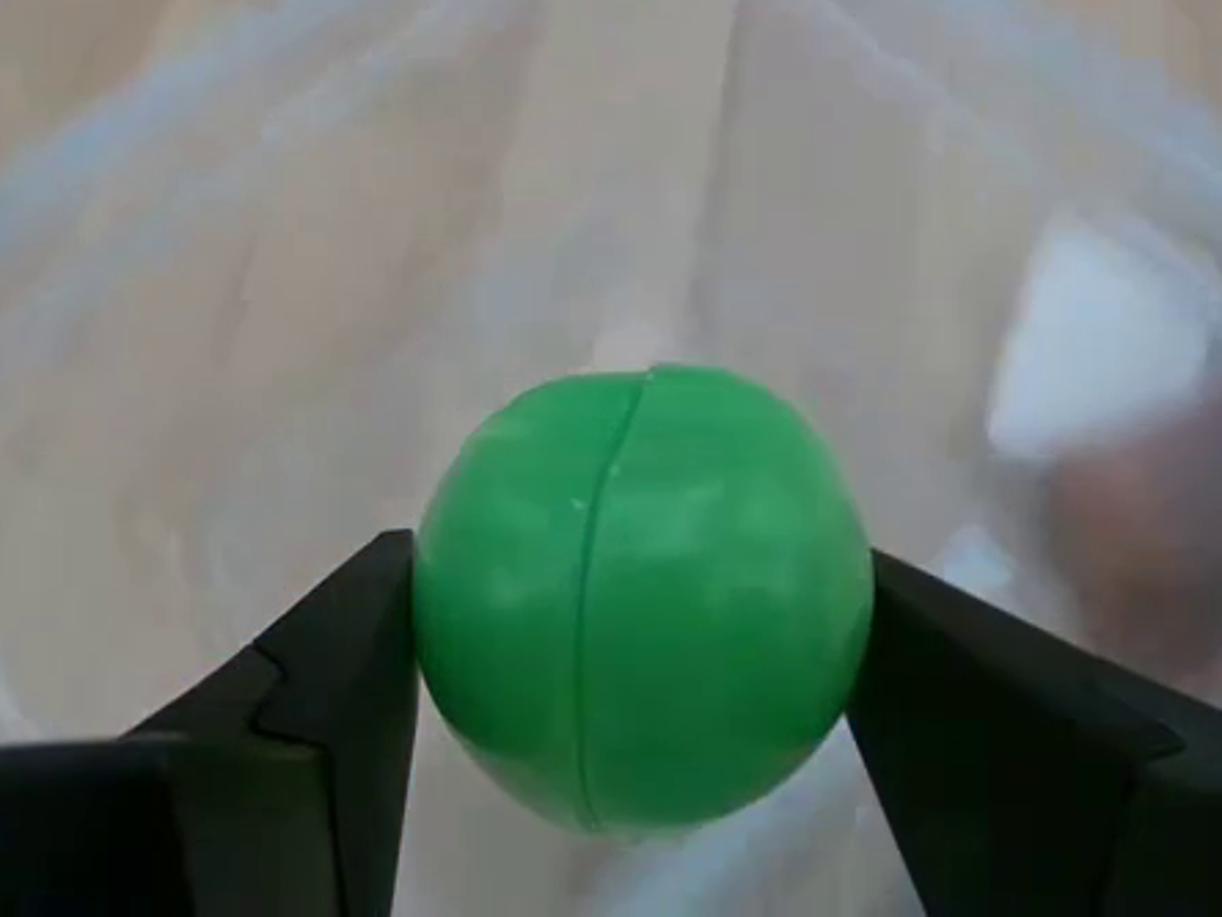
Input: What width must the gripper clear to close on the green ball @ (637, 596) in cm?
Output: 4.4 cm
